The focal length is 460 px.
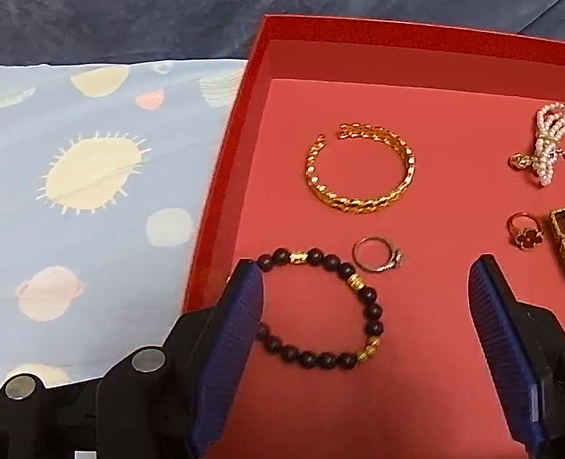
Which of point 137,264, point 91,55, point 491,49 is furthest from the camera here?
point 91,55

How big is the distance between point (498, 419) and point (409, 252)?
92mm

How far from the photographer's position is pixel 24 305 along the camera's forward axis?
0.687 feet

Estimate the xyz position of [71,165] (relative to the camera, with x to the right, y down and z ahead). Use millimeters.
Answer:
(-129, -34, 258)

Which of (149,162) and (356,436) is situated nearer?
(356,436)

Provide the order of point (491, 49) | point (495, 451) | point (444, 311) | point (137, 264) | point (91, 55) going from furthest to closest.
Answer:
point (91, 55) → point (491, 49) → point (137, 264) → point (444, 311) → point (495, 451)

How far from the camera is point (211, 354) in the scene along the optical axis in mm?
89

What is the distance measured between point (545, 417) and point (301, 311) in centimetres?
14.7

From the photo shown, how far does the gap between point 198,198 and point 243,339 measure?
0.14 metres

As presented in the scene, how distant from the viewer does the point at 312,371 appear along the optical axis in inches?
7.59

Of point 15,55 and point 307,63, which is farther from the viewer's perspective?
point 15,55

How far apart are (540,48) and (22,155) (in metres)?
0.34

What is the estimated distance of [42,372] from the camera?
19.2 cm

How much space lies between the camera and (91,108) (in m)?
0.28

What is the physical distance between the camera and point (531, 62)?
0.25 m

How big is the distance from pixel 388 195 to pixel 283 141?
0.232 feet

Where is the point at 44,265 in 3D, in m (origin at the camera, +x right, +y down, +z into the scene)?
(-0.127, 0.023, 0.221)

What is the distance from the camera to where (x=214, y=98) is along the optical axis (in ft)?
0.93

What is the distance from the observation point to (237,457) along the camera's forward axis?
17.4 cm

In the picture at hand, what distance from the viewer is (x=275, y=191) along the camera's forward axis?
0.24 m

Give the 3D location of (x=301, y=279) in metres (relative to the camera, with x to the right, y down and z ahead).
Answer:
(0.008, 0.024, 0.216)

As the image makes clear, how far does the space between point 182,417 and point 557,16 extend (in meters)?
0.76
